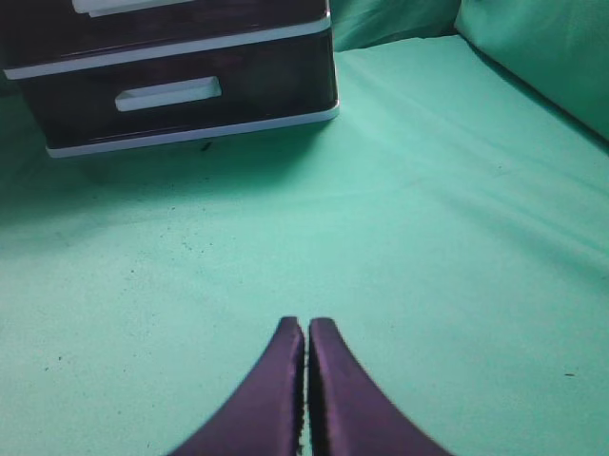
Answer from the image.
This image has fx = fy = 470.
The depth of the spot at pixel (94, 218) is 16 inches.
Of the spot at pixel (303, 235) and the spot at pixel (203, 106), the one farther from the camera is the spot at pixel (203, 106).
Along the camera's viewing axis, the spot at pixel (351, 147) is 17 inches out.
The spot at pixel (1, 334) and the spot at pixel (351, 147) are 12 inches apart.
Comparing the spot at pixel (594, 38) with the spot at pixel (1, 334), the nearer to the camera is the spot at pixel (1, 334).
A string stretched from the spot at pixel (594, 38) to the spot at pixel (303, 235) would measure 11 inches.
The spot at pixel (513, 186) is at a depth of 14 inches.
Going straight from the spot at pixel (94, 218) to the spot at pixel (203, 106) covers 6 inches.
